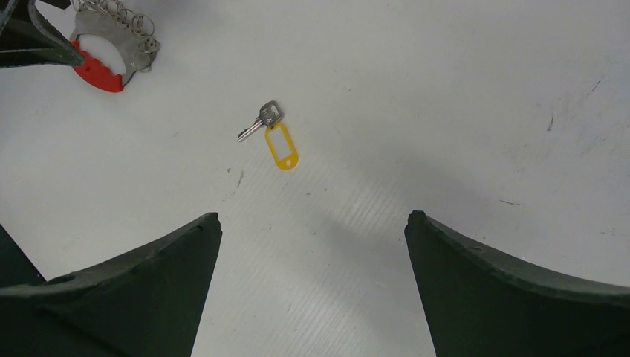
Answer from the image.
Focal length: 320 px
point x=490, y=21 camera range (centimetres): 26.6
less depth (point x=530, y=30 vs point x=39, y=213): point x=530, y=30
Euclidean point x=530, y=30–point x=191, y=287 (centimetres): 30.5
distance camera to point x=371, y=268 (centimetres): 26.7
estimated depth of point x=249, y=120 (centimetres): 31.9
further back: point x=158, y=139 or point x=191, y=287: point x=158, y=139
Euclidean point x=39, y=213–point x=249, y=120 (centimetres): 29.3
